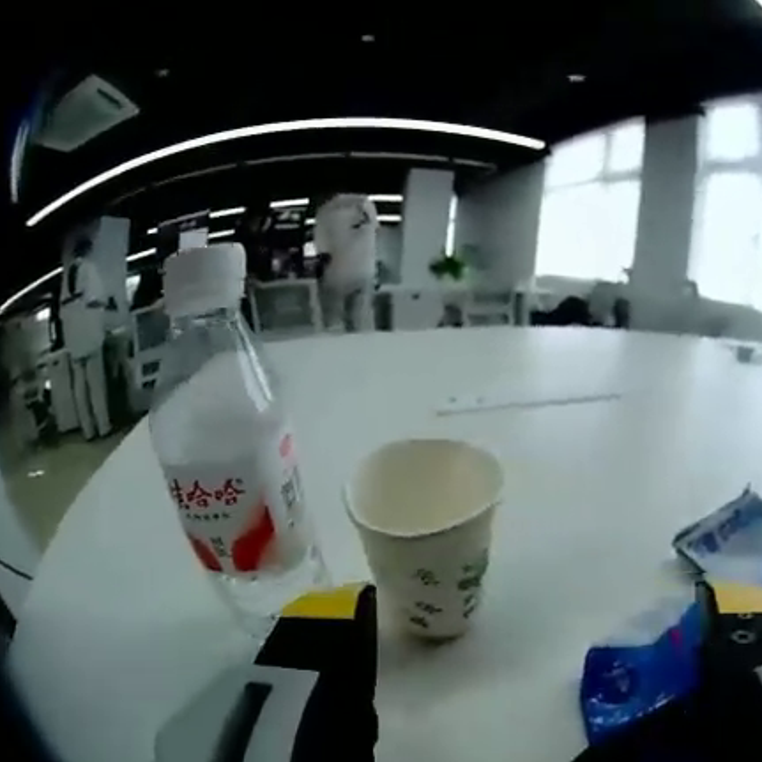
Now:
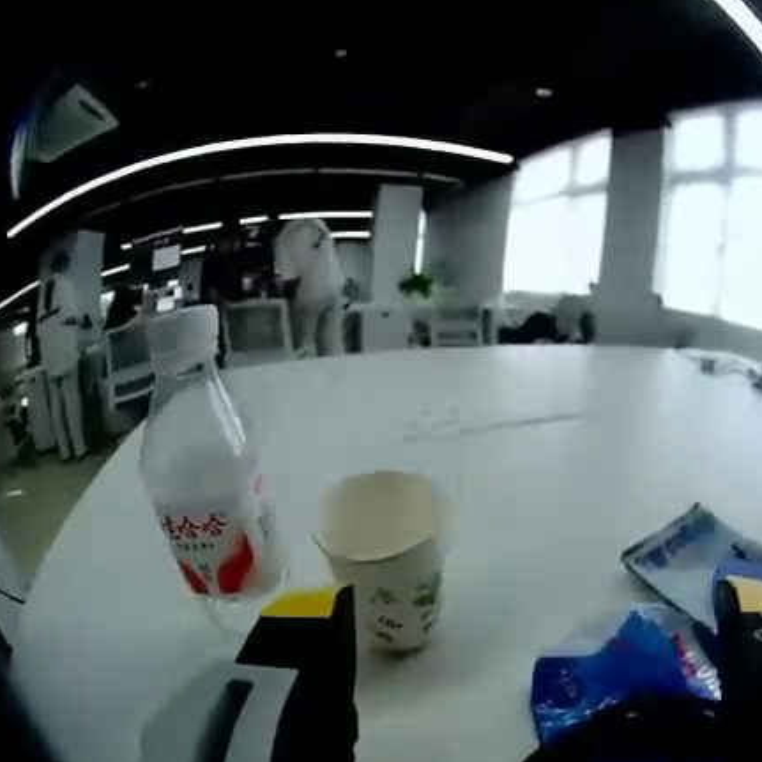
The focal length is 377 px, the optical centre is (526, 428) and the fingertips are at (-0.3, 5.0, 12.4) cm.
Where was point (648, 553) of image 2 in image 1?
[701, 537]
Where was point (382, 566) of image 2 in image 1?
[425, 543]
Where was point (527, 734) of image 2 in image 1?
[576, 731]
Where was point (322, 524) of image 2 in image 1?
[357, 494]
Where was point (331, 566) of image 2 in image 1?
[364, 544]
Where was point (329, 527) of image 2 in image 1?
[365, 498]
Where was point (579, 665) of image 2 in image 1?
[633, 656]
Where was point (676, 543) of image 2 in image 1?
[729, 528]
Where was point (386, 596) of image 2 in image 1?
[427, 577]
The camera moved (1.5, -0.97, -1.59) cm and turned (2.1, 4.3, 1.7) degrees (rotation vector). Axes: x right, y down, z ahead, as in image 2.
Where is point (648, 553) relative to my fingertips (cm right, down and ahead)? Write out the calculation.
Match in image 1: (701, 537)
Lens distortion: too large to triangulate
Depth: about 24.8 cm
Right of the camera: about 8.7 cm
Down from the camera: about 8.9 cm
From the fingertips = (right, down, depth) - fingertips = (8.7, 8.9, 24.8) - (-0.3, 5.0, 12.4) = (9.0, 3.9, 12.4) cm
Would closing now pinch that exact spot? no
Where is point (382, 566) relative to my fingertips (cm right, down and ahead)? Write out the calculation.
Match in image 1: (425, 543)
Lens distortion: too large to triangulate
Depth: about 13.5 cm
Right of the camera: about -5.7 cm
Down from the camera: about 5.5 cm
From the fingertips = (right, down, depth) - fingertips = (-5.7, 5.5, 13.5) - (-0.3, 5.0, 12.4) = (-5.4, 0.5, 1.1) cm
Would closing now pinch that exact spot? no
